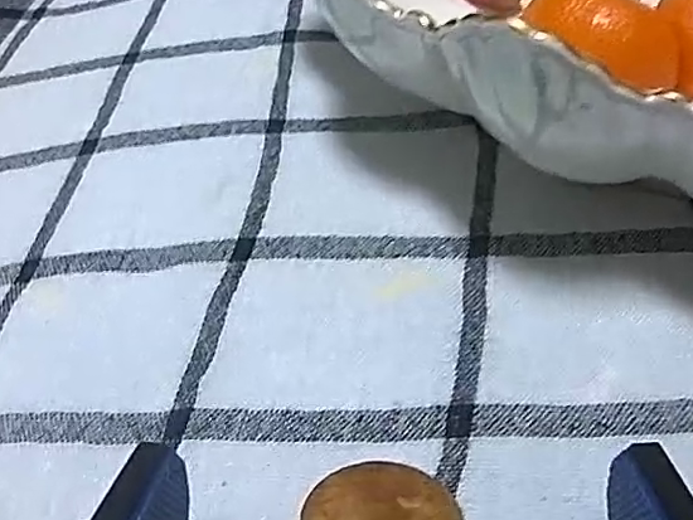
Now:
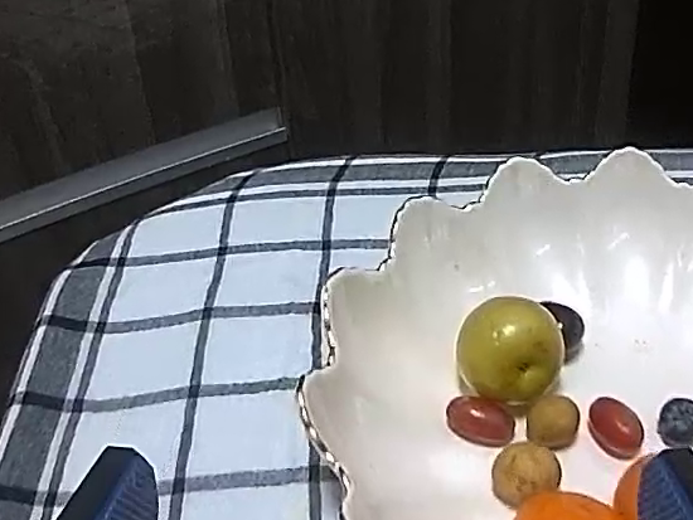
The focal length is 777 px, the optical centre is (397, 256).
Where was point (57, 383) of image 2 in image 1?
[24, 1]
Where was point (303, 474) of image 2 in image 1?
[277, 39]
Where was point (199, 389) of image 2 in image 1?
out of view
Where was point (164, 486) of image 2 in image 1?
[116, 61]
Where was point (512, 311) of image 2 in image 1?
out of view
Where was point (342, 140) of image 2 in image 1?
out of view
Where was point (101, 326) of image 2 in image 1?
out of view
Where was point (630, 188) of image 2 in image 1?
out of view
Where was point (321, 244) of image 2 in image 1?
out of view
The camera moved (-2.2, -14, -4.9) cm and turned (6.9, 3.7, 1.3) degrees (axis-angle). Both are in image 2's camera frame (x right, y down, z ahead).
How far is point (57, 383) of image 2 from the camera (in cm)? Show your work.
Same point in image 1: (24, 1)
Lens distortion: too large to triangulate
Estimated depth ≈ 36.3 cm
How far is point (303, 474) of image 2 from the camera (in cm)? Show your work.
Same point in image 1: (277, 39)
Lens distortion: too large to triangulate
Estimated depth ≈ 32.7 cm
